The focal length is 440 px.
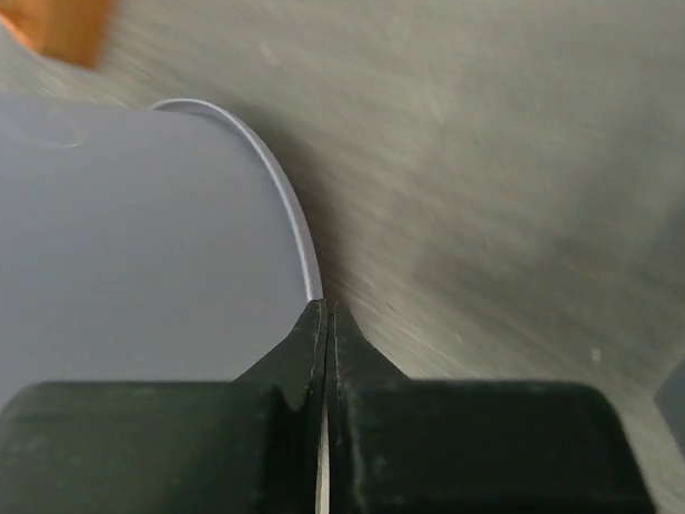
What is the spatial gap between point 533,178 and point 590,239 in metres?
0.03

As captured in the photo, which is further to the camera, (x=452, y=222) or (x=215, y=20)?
(x=215, y=20)

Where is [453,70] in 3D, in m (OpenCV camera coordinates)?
(0.045, -0.076, 0.179)

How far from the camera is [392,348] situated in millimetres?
198

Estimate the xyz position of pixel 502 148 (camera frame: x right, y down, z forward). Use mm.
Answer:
(61, -42, 168)

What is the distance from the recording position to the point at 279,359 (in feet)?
0.30

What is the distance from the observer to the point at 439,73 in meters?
0.18

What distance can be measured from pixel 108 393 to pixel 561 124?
0.17 meters

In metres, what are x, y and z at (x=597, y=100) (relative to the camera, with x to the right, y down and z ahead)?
(0.088, -0.054, 0.150)

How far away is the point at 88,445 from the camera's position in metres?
0.03

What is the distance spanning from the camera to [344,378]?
3.20 inches

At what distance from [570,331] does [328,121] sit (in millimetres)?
142

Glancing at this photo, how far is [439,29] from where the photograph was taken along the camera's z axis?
181 millimetres

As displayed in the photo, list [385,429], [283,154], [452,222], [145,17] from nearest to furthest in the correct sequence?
1. [385,429]
2. [452,222]
3. [283,154]
4. [145,17]

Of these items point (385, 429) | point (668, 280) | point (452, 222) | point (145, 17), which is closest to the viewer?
point (385, 429)

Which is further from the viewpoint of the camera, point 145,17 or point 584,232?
point 145,17

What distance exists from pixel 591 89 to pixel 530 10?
3.8 centimetres

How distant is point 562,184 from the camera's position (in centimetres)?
15.7

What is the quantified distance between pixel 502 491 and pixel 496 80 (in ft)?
0.56

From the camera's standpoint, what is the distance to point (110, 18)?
0.33 meters

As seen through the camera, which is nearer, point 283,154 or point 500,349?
point 500,349

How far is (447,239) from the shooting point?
0.598 ft

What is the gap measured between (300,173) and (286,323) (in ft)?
0.30
